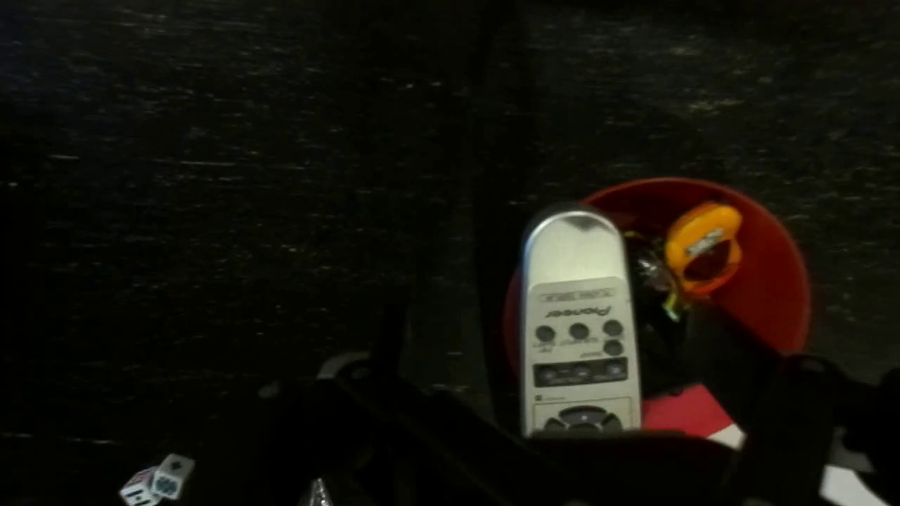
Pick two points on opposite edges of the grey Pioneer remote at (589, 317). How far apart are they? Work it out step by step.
Actual size ≈ 4.0 cm
Endpoints: (520, 321), (633, 315)
Size in pixels = √((633 - 520)² + (321 - 315)²) = 113 px
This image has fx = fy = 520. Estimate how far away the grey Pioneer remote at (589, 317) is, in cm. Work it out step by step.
Depth = focal length × actual size / size in pixels = 520 × 4.0 / 113 = 18.4 cm
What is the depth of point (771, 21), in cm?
21.3
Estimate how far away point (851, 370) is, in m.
0.257
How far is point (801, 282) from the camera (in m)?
0.200
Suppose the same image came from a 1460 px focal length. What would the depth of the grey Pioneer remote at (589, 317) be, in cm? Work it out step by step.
Depth = focal length × actual size / size in pixels = 1460 × 4.0 / 113 = 51.7 cm
